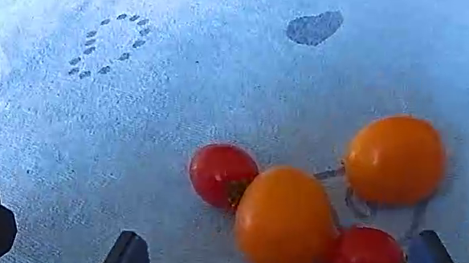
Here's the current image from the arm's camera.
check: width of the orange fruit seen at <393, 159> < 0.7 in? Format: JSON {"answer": false}
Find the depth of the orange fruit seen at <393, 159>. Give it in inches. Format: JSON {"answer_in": 7.2}
